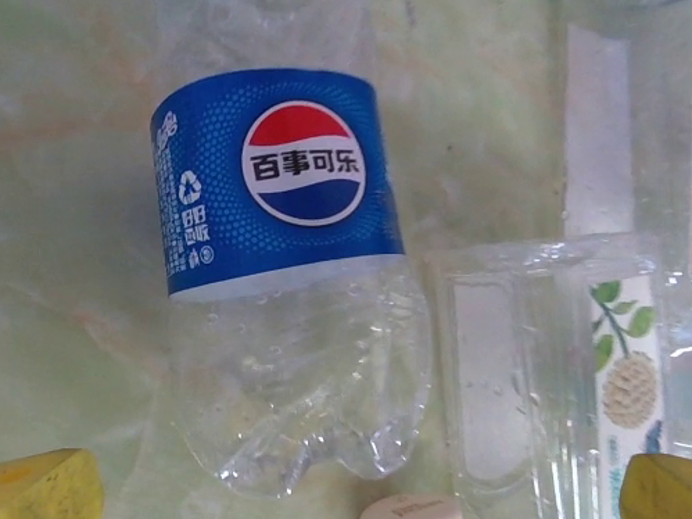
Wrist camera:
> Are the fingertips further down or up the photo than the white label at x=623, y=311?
down
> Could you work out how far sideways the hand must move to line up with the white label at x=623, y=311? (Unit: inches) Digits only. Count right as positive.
2.9
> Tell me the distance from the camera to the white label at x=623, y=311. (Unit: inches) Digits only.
6.0
